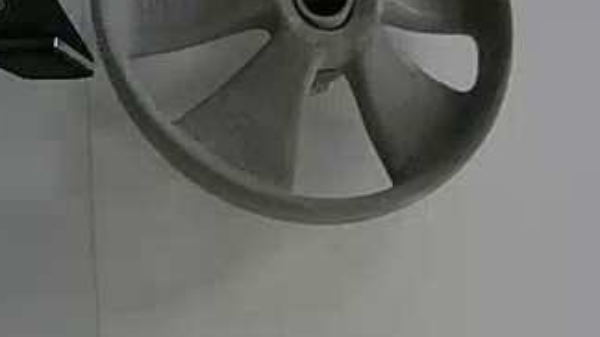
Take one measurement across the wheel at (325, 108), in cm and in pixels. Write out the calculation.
Physical size ≈ 24.3 cm
Edge pixels: (126, 108), (499, 108)
Size in pixels = 499 - 126 = 373 px
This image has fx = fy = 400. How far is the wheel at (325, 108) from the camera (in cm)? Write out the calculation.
Distance = focal length · physical size / size in pixels = 400 · 24.3 / 373 = 26.1 cm
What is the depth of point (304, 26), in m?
0.255
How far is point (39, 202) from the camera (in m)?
0.347
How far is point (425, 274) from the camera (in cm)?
36.2
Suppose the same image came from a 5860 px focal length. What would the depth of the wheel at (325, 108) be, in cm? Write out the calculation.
Distance = focal length · physical size / size in pixels = 5860 · 24.3 / 373 = 381.8 cm
